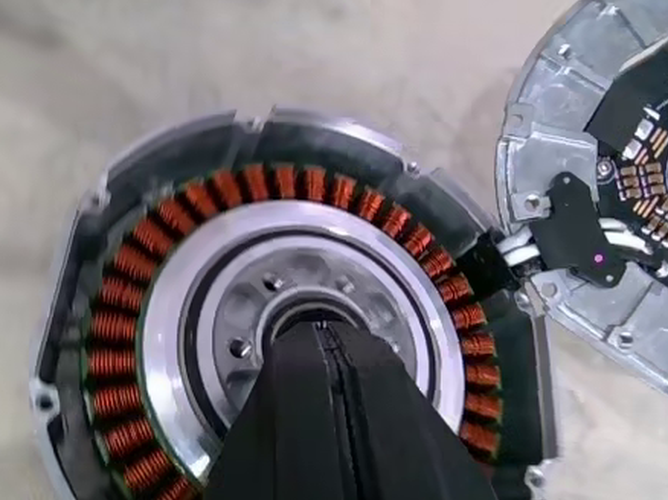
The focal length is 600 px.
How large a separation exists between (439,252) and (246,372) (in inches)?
1.79

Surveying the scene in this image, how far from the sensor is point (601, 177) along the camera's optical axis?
120 mm

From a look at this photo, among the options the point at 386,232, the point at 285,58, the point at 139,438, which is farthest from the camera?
the point at 285,58

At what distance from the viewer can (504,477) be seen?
0.103m

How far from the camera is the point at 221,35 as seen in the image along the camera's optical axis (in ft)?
0.475

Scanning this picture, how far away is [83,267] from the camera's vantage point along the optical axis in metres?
0.092

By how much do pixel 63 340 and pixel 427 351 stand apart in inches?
2.37

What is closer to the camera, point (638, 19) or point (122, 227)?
point (122, 227)

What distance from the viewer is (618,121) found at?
4.77 inches

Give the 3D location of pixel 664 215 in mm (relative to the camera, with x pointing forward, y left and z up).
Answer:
(119, -61, 6)

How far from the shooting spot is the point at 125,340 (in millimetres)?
89

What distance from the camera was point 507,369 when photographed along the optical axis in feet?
0.363

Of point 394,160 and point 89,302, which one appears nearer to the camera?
point 89,302

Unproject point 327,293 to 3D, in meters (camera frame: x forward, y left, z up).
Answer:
(0.104, 0.001, -0.008)

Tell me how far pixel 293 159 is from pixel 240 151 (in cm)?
1.1

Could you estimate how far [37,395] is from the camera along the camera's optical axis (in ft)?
0.252

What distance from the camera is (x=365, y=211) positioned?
4.50 inches

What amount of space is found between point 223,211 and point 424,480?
60mm

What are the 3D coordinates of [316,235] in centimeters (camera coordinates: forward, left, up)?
(10.7, 0.3, 0.2)

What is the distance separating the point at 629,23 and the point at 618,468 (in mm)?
92

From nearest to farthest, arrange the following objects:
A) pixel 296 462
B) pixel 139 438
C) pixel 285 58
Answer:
pixel 296 462
pixel 139 438
pixel 285 58

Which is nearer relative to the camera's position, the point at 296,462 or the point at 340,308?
the point at 296,462

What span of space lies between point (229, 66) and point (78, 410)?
0.293 ft
